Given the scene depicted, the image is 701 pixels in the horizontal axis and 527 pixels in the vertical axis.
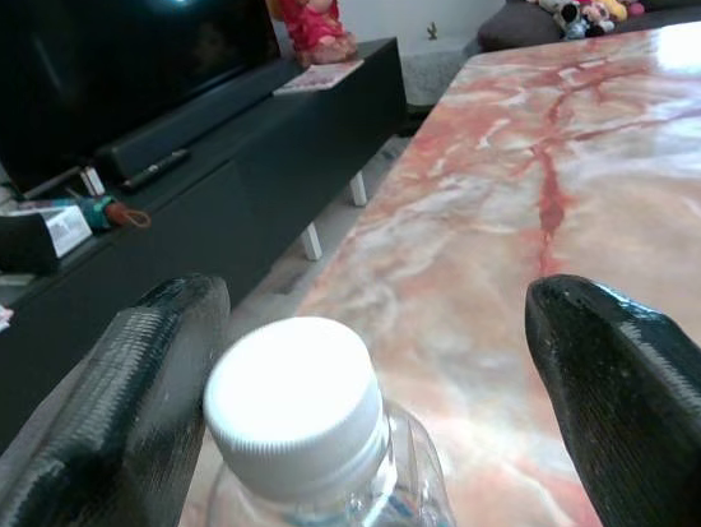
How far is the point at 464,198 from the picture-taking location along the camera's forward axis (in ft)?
1.351

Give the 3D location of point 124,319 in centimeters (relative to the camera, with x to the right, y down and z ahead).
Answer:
(-3.3, 0.8, 7.3)

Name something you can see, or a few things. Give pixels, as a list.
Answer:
- water bottle (316, 462)

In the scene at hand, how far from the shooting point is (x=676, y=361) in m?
0.067

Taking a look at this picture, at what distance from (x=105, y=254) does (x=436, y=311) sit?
755mm

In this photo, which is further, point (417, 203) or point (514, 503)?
point (417, 203)

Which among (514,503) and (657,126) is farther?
(657,126)

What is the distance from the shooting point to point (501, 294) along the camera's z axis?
0.995 feet

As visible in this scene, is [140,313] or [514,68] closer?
[140,313]

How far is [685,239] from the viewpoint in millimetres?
305

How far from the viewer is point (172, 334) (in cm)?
7.0

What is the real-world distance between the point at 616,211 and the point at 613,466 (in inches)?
12.32

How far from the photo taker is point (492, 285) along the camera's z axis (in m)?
0.312

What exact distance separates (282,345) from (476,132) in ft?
1.570

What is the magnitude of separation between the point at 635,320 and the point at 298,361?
0.166 ft

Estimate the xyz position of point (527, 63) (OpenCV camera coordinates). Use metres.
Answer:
(0.234, -0.268, 0.685)

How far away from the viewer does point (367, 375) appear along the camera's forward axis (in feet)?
0.262

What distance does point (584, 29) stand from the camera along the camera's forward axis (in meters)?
1.672
